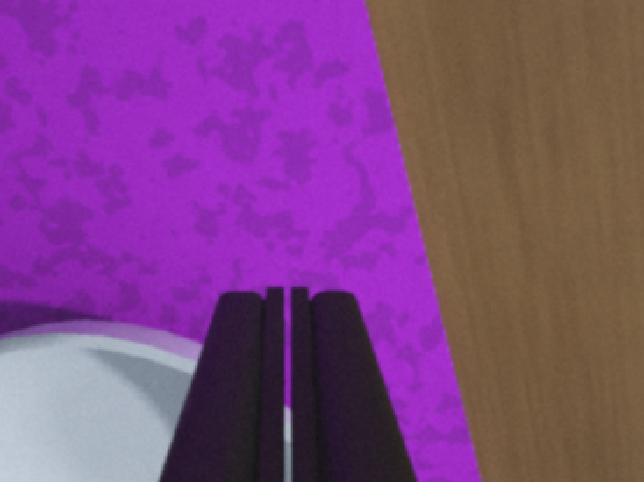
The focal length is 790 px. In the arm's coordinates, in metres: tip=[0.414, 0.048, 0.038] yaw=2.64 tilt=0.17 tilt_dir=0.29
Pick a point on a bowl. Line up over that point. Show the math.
Bowl: at (44, 468)
Where the gripper would land: (324, 151)
Error right in the picture ≈ -0.067 m
Error up in the picture ≈ -0.087 m
Picture right, in the arm's axes = (cos(yaw), sin(yaw)) = (cos(2.64), sin(2.64)) = (-0.877, 0.481)
Picture up, in the arm's axes = (-sin(yaw), cos(yaw)) = (-0.481, -0.877)
Move = error right × picture right + error up × picture up = -0.067 × (-0.877, 0.481) + (-0.087) × (-0.481, -0.877) = (0.101, 0.044) m
Target = tip + move = (0.414, 0.048) + (0.101, 0.044) = (0.515, 0.092) m
Distance to move = √(0.101² + 0.044²) = 0.110 m
Lined up before moving (within 0.02 m)? 0.110 ≥ 0.02, so no
